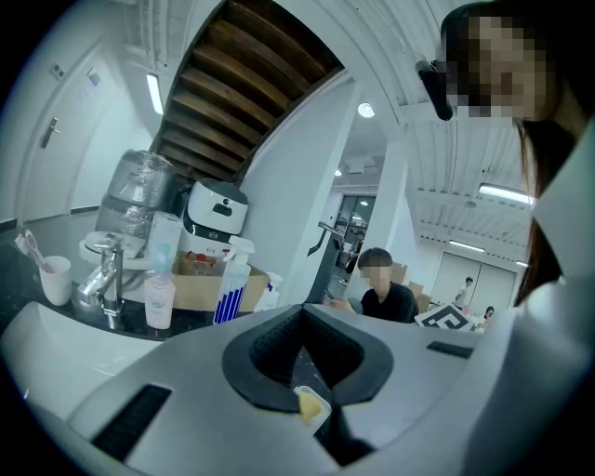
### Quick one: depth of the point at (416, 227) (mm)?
I'd estimate 3687 millimetres.

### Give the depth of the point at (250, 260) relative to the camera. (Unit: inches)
That's 46.5 inches.

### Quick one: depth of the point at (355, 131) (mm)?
Looks like 2512 millimetres.

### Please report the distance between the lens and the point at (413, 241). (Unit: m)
Close to 4.841 metres.

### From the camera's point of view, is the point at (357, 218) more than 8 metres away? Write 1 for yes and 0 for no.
0

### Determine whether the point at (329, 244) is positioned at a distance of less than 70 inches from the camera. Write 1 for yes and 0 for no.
1

